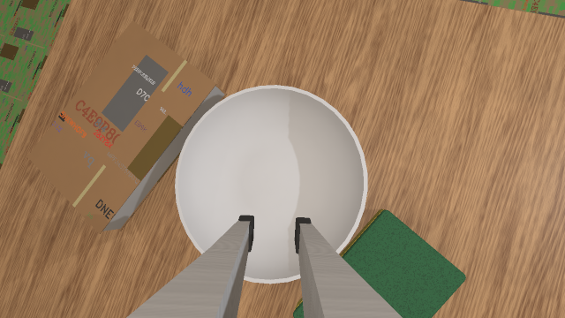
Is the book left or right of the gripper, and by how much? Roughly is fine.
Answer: Left 15 centimetres
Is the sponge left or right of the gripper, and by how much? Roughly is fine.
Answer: Right 9 centimetres
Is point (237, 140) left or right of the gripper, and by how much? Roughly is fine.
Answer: Left 4 centimetres
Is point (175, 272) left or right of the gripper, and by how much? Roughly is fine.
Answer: Left 10 centimetres
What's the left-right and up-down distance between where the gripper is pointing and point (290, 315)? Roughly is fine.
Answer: Right 1 centimetre; down 11 centimetres
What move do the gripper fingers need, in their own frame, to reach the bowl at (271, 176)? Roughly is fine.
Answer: Left 0 centimetres; up 0 centimetres; forward 11 centimetres
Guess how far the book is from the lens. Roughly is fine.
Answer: 28 centimetres
